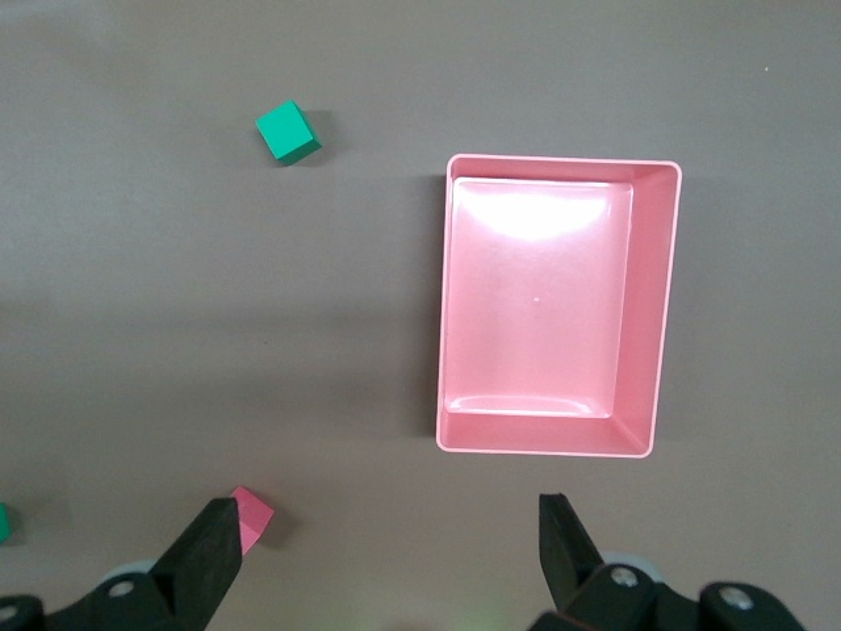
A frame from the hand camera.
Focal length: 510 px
If you were aiming the camera, would you swing it right or left to put the green cube near <284, 128> dead centre? Left
A crop window starts centred on the image; to bring it closer to the pink cube near <255, 515>, should it slide left or right? Left
